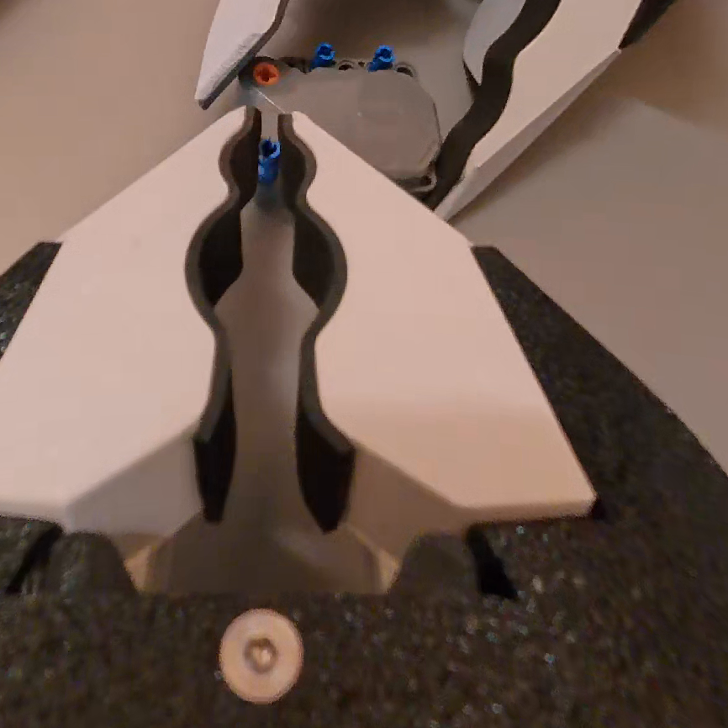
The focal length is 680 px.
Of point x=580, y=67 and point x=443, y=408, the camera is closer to point x=443, y=408.
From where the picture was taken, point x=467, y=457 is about 0.08 metres away.
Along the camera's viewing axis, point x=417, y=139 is 0.16 metres out.
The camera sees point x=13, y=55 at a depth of 0.16 metres.
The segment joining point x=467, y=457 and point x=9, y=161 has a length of 0.14 metres.
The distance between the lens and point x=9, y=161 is 0.15 metres.
